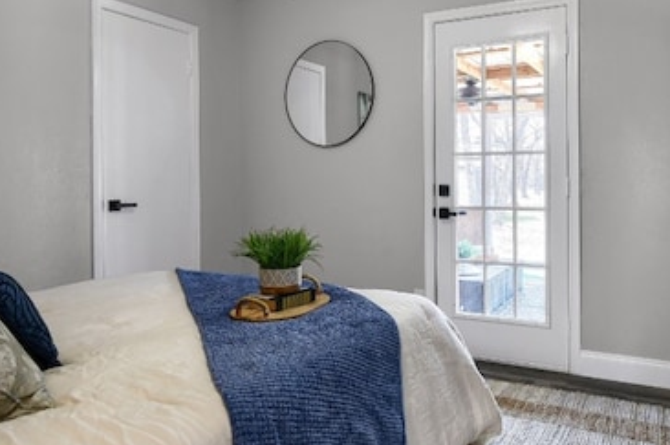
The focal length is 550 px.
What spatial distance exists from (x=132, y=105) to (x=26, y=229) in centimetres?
93

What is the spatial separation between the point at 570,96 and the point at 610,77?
23 centimetres

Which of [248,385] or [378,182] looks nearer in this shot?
[248,385]

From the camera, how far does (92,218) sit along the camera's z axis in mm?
3386

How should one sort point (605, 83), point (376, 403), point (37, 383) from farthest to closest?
point (605, 83) → point (376, 403) → point (37, 383)

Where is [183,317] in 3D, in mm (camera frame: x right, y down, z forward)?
(-479, 305, 1962)

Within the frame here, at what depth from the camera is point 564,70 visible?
290cm

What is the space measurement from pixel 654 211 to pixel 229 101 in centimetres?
298

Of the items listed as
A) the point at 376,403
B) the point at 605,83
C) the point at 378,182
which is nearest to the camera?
the point at 376,403

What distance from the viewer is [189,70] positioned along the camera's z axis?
3881mm

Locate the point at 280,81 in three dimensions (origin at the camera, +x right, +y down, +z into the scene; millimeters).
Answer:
(-372, -1033, 4065)

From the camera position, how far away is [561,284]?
3.00 metres

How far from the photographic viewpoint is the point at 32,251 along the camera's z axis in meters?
3.12

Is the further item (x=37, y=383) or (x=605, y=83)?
(x=605, y=83)

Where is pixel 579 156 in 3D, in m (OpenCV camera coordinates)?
(1.37, -0.37, 2.89)

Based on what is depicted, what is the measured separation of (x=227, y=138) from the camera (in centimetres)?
419

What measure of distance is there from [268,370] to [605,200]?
2.22m

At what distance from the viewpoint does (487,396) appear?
214 centimetres

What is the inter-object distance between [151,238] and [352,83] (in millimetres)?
1620

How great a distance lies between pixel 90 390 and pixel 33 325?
324 millimetres

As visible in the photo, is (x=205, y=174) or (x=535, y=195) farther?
(x=205, y=174)

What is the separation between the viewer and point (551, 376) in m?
3.03

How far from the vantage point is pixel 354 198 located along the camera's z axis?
12.4ft
